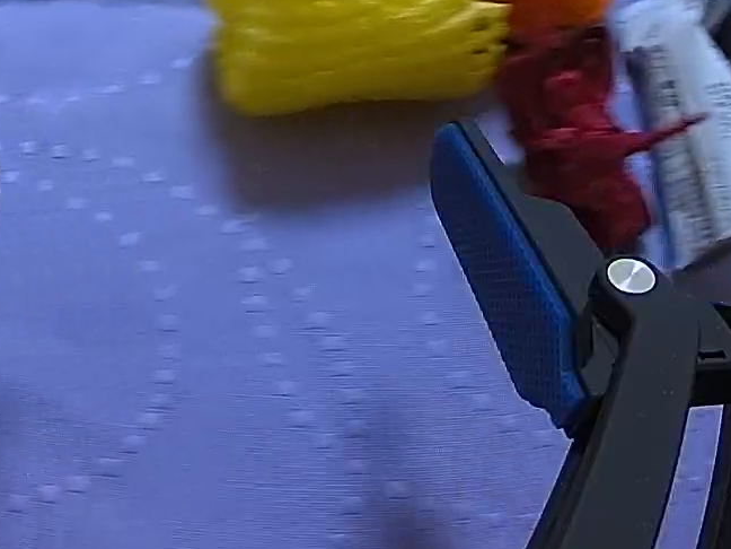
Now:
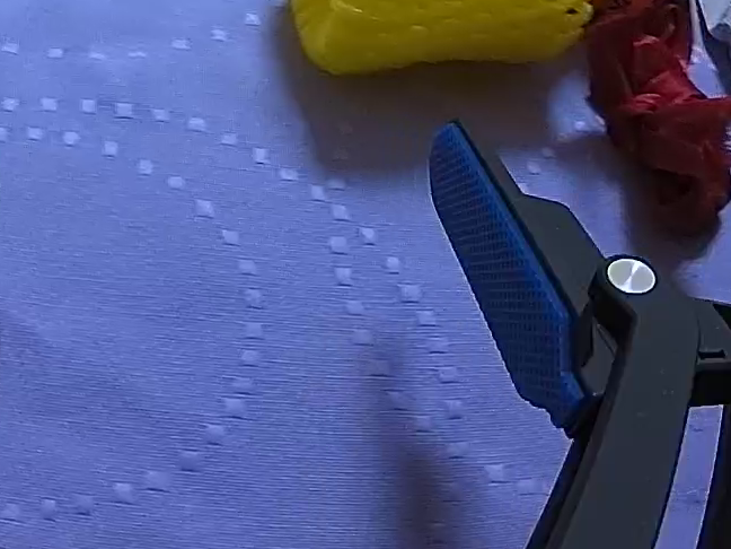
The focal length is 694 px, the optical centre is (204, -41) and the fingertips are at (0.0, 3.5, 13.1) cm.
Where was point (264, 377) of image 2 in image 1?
[179, 394]
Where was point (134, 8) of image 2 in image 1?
[73, 55]
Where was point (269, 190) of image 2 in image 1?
[185, 224]
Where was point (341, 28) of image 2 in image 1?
[250, 75]
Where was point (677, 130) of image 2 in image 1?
[583, 165]
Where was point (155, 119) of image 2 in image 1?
[85, 158]
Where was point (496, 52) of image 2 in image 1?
[409, 92]
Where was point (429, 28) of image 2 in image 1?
[335, 73]
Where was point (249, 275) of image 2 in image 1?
[165, 301]
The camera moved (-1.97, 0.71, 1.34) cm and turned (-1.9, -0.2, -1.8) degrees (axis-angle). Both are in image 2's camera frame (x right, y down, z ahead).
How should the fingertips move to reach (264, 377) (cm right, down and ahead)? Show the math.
In image 1: (179, 394)
Lens distortion: too large to triangulate
Depth ≈ 11.6 cm
Right of the camera ≈ 1.2 cm
Down from the camera ≈ 8.1 cm
Offset = (right, down, depth) − fingertips = (1.2, 8.1, 11.6) − (0.0, 3.5, 13.1) = (1.2, 4.6, -1.5) cm
Would closing now pinch that exact spot? no
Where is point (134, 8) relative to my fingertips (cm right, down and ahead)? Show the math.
In image 1: (73, 55)
Lens distortion: small
Without the rotation = (73, 55) rotated by (1.9, 0.2, 1.8) degrees = (73, 27)
Parallax in x = 73 − 134 = -61 px
Pixels from centre = 73 − 204 = -131 px
Depth = (focal length × move right − pixels from centre × move ahead) / parallax = (694 × (-1.97) − (-131) × 1.34) / (-61) = (-1367.18 − (-175.54)) / (-61) = -1191.64 / (-61) = 19.5 cm
Right of the camera = (x − centre x) × depth / focal length = (134 − 204) × 19.5 / 694 = -2.0 cm
Down from the camera = (y − centre y) × depth / focal length = (8 − (-41)) × 19.5 / 694 = 1.4 cm
Offset = (right, down, depth) − fingertips = (-2.0, 1.4, 19.5) − (0.0, 3.5, 13.1) = (-2.0, -2.1, 6.4) cm
Would closing now pinch that exact spot? no
